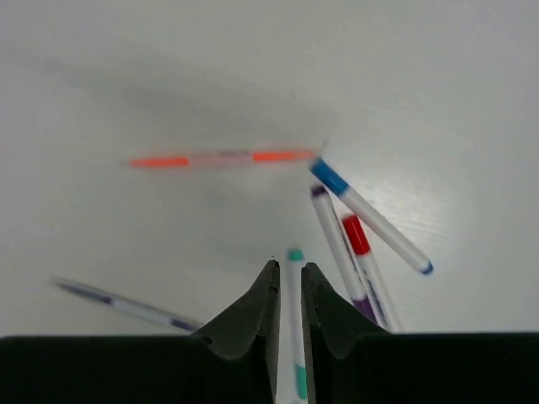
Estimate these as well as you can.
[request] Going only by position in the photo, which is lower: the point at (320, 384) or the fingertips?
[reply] the point at (320, 384)
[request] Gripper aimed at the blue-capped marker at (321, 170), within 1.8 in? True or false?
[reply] false
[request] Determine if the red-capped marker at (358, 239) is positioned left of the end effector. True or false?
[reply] false
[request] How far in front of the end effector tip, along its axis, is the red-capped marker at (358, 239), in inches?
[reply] 4 in
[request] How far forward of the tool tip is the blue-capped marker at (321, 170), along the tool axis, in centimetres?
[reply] 14 cm
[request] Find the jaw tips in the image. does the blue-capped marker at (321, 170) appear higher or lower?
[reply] higher
